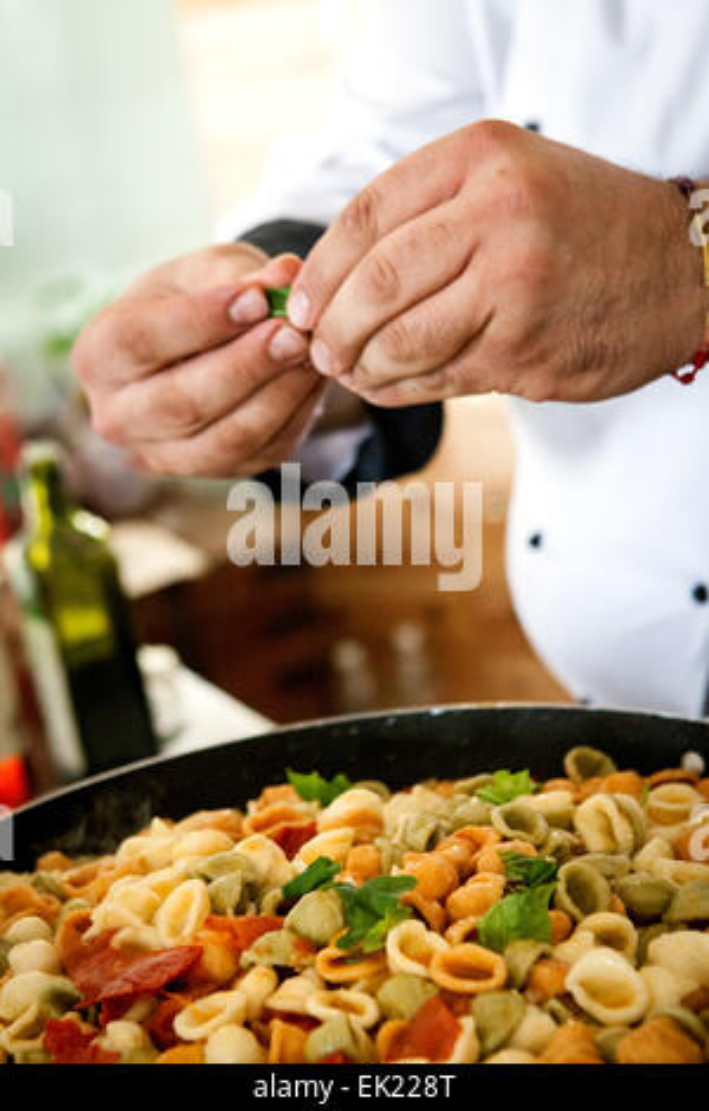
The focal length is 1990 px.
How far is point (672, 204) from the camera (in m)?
0.686
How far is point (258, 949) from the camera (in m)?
0.580
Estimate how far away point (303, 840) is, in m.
0.645
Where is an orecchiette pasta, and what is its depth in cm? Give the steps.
Position in the image: (608, 986)
Edge pixels: (577, 960), (641, 1017)
Span in the image = sqrt((641 - 577)^2 + (1017 - 960)^2) = 86 px
Physical span ≈ 2.3 cm
Depth = focal length * physical span / span in the image = 1990 * 2.3 / 86 = 53.2 cm
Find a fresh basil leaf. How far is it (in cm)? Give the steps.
Position in the image: (518, 918)
Edge pixels: (480, 941), (554, 889)
Span in the image = sqrt((554 - 480)^2 + (941 - 889)^2) = 90 px
Physical span ≈ 2.5 cm
Depth = focal length * physical span / span in the image = 1990 * 2.5 / 90 = 55.3 cm
